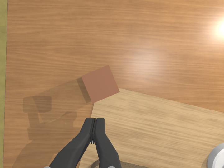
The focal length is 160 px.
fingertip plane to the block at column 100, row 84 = 127 mm
